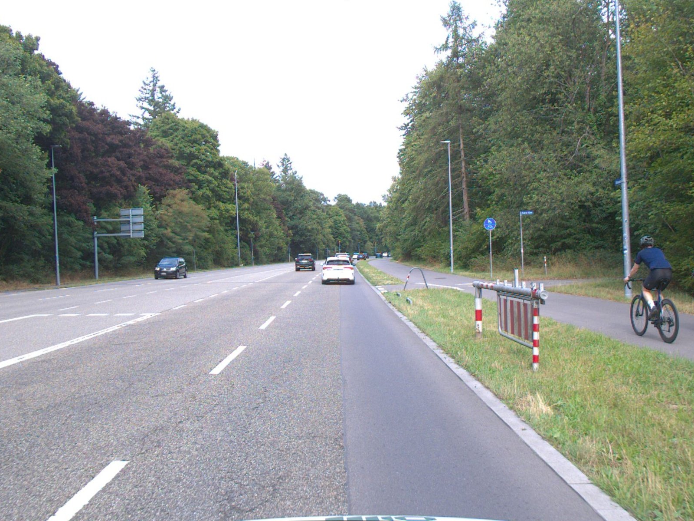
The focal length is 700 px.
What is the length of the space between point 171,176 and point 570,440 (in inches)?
2790

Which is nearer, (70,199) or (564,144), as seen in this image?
(564,144)

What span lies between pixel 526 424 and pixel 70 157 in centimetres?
4655

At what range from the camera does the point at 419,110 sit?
71.8 metres

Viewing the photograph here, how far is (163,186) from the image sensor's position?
7262cm

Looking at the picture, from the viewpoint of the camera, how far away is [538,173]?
122 ft

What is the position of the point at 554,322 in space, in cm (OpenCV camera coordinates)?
(427, 121, 1441)

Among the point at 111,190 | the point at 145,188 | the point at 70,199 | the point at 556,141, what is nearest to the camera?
the point at 556,141

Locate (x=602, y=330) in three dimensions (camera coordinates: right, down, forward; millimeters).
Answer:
(4730, 1238, 12983)

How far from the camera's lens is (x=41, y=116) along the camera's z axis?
37.2 metres

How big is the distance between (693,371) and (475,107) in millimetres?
51708

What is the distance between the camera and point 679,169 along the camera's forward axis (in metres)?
18.0

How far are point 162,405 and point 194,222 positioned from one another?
6911cm

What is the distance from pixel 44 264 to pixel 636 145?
40027mm

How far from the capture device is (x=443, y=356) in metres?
11.0

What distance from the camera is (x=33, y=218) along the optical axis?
145 ft

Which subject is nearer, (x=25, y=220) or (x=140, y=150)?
(x=25, y=220)

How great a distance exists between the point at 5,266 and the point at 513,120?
1340 inches

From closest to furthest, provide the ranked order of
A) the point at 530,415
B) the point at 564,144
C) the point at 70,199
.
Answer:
the point at 530,415 → the point at 564,144 → the point at 70,199

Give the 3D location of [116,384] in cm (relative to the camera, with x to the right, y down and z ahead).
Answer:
(-288, 147, 876)

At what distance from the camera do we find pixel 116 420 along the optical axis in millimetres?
6832

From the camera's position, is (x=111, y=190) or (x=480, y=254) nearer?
(x=480, y=254)

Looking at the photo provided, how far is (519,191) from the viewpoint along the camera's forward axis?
39581mm
